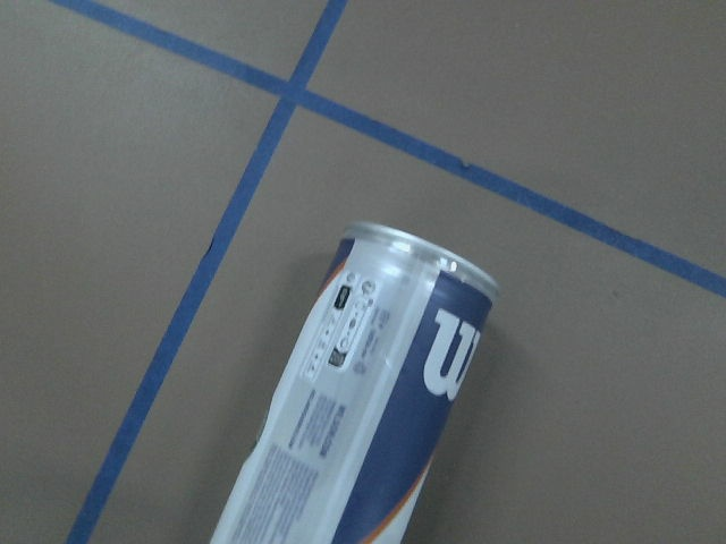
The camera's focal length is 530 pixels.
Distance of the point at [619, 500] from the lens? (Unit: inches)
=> Approximately 10.6 inches.
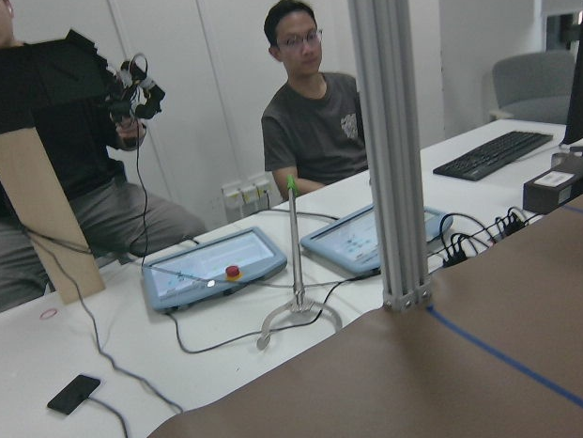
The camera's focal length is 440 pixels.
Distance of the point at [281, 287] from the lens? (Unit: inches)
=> Approximately 31.9 inches.
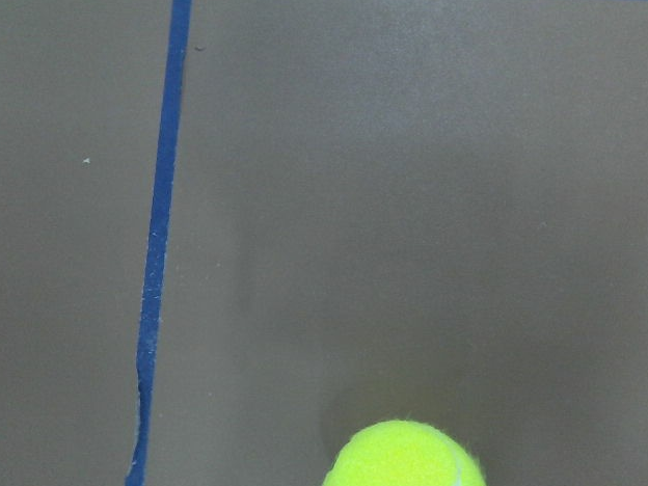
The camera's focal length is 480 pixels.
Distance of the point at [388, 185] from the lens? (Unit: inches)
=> Approximately 9.3 inches.
